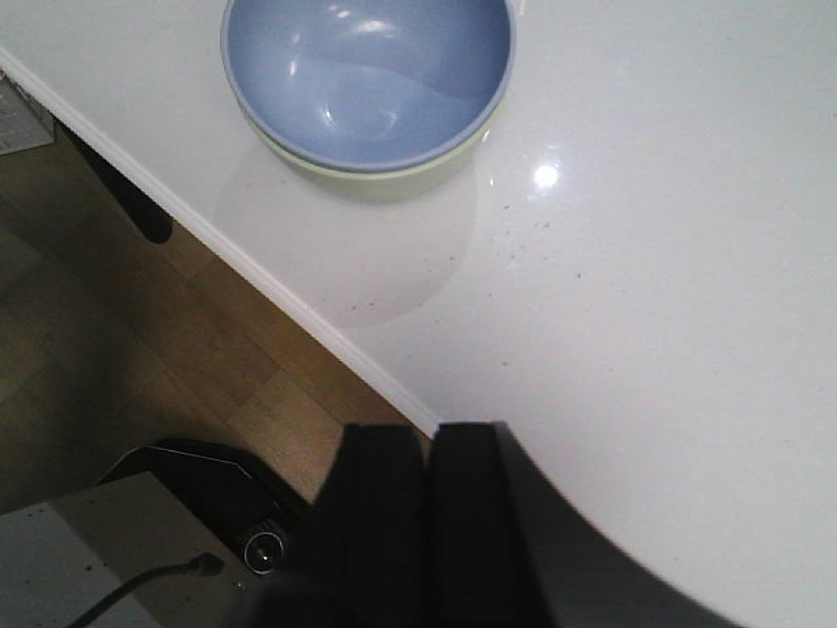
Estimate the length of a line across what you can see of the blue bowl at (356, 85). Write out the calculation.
Physical size ~ 12.7 cm
Edge pixels: (232, 86), (505, 86)
Apparent size = 505 - 232 = 273 px
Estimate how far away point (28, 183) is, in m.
1.42
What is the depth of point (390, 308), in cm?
33.3
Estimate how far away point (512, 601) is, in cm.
7.6
